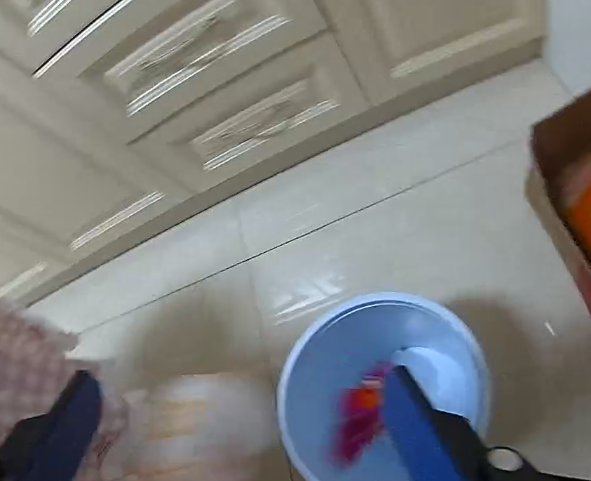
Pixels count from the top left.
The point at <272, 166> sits 90.2 centimetres from the camera.
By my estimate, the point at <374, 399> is 63.1 centimetres from the camera.
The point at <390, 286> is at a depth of 77.3 centimetres.
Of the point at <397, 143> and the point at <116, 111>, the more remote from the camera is the point at <397, 143>.
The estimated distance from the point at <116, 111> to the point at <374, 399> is 61.9 centimetres.
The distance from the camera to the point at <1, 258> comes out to 89.4 centimetres.
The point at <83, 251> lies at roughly 97.8 centimetres from the camera.
